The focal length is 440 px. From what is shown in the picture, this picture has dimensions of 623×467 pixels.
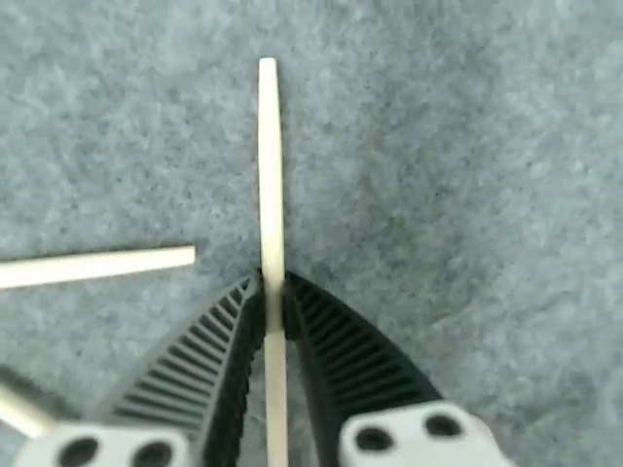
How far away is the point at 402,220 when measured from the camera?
13.6 centimetres

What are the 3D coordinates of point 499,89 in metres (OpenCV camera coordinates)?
(0.057, -0.044, 0.133)

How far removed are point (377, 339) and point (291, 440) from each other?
67mm

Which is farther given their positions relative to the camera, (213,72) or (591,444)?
(591,444)

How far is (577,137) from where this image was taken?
14.3 centimetres

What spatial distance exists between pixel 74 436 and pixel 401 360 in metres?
0.06

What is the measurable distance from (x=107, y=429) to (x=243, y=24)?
0.321 ft

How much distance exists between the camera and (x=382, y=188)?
0.436 ft

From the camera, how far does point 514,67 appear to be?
133 mm

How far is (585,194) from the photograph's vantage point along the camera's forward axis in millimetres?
147

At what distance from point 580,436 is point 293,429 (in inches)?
4.52

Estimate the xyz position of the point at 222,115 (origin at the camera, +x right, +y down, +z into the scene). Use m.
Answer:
(-0.024, -0.033, 0.119)

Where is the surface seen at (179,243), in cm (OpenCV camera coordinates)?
(-3.7, 0.2, 12.3)

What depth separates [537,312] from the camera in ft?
0.51

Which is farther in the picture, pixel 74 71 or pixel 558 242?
pixel 558 242

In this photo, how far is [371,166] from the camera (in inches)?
5.14

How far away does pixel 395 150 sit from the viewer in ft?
0.43

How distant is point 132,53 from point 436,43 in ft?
0.27

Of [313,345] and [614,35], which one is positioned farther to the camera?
[614,35]

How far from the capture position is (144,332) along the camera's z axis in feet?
0.41

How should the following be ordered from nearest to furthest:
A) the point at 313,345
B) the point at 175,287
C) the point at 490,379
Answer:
1. the point at 313,345
2. the point at 175,287
3. the point at 490,379

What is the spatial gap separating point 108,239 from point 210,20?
64 mm

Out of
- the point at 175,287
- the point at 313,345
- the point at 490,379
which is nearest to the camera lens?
the point at 313,345
